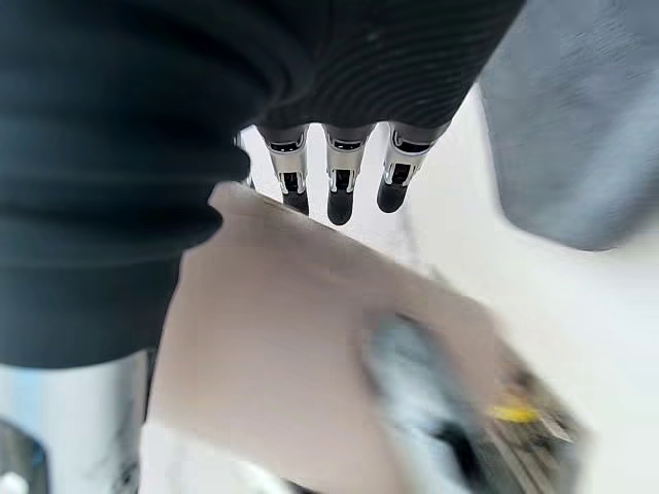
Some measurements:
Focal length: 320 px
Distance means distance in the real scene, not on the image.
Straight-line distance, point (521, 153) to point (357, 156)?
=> I get 9.8 in.
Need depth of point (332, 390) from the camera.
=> 4.6 in from the camera.
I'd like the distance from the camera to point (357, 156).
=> Somewhere near 5.2 in.
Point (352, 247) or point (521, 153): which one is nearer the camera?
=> I'd say point (352, 247).
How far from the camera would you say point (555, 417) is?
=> Its depth is about 18.0 in.
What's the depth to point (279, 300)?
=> The depth is 4.3 in.
